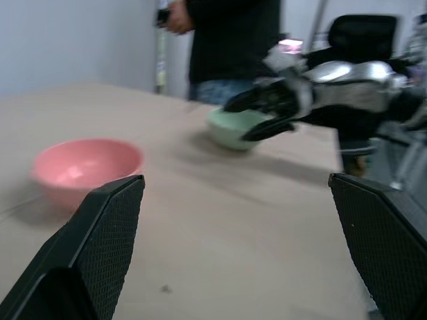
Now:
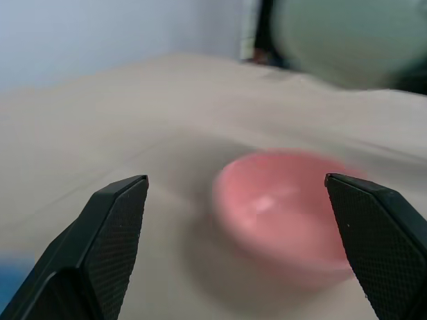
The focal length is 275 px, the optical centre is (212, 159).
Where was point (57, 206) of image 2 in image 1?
out of view
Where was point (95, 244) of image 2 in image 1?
on the gripper
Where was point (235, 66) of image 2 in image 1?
[150, 96]
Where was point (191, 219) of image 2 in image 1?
hidden
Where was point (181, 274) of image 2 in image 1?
hidden
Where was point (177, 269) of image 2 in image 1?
hidden
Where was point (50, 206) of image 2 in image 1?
out of view
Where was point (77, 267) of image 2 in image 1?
on the gripper
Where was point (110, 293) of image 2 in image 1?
on the gripper
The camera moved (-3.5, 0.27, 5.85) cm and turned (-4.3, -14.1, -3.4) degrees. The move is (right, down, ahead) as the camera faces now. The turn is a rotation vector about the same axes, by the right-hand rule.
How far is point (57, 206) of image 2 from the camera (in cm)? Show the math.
Same point in image 1: out of view, so can't triangulate
Depth by eye ≈ 28.1 cm
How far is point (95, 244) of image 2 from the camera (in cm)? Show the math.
Same point in image 1: it moves with the camera, so can't triangulate
Depth by eye ≈ 6.0 cm
